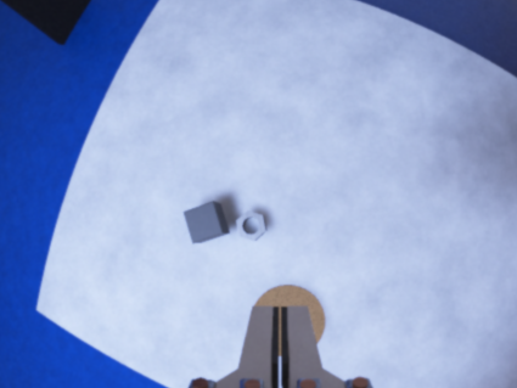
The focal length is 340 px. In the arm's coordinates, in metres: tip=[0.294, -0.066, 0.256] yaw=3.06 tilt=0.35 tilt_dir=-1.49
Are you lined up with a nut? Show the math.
Nut: at (245, 219)
Where the gripper would land: (293, 265)
Error right in the image ≈ -0.056 m
Error up in the image ≈ 0.056 m
Image right, in the arm's axes = (cos(yaw), sin(yaw)) = (cos(3.06), sin(3.06)) = (-0.997, 0.082)
Image up, in the arm's axes = (-sin(yaw), cos(yaw)) = (-0.082, -0.997)
Move = error right × image right + error up × image up = -0.056 × (-0.997, 0.082) + 0.056 × (-0.082, -0.997) = (0.051, -0.060) m
New position = tip + move = (0.294, -0.066) + (0.051, -0.060) = (0.345, -0.126) m
Distance to move = √(0.051² + (-0.060)²) = 0.079 m
Lined up (within 0.02 m)? 0.079 ≥ 0.02, so no
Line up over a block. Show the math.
Block: at (206, 221)
Where the gripper would land: (293, 265)
Error right in the image ≈ -0.098 m
Error up in the image ≈ 0.052 m
Image right, in the arm's axes = (cos(yaw), sin(yaw)) = (cos(3.06), sin(3.06)) = (-0.997, 0.082)
Image up, in the arm's axes = (-sin(yaw), cos(yaw)) = (-0.082, -0.997)
Move = error right × image right + error up × image up = -0.098 × (-0.997, 0.082) + 0.052 × (-0.082, -0.997) = (0.093, -0.060) m
New position = tip + move = (0.294, -0.066) + (0.093, -0.060) = (0.387, -0.126) m
Distance to move = √(0.093² + (-0.060)²) = 0.111 m
Lined up to begin with (within 0.02 m)? 0.111 ≥ 0.02, so no
